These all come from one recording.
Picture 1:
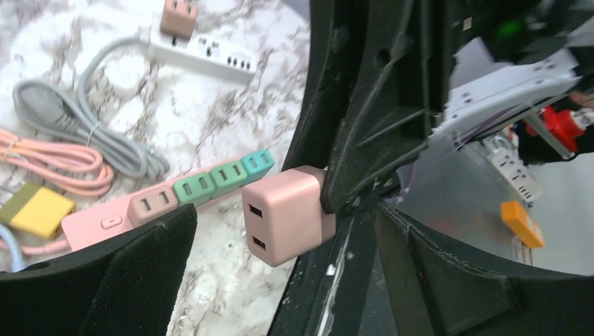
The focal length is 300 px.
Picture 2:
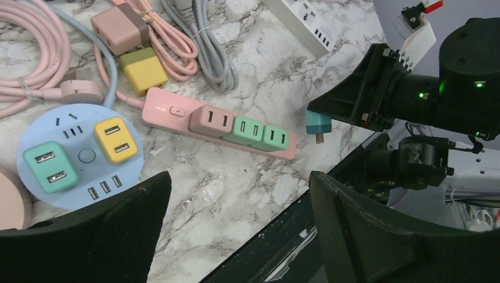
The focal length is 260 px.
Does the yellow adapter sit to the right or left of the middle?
left
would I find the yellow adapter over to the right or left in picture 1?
left
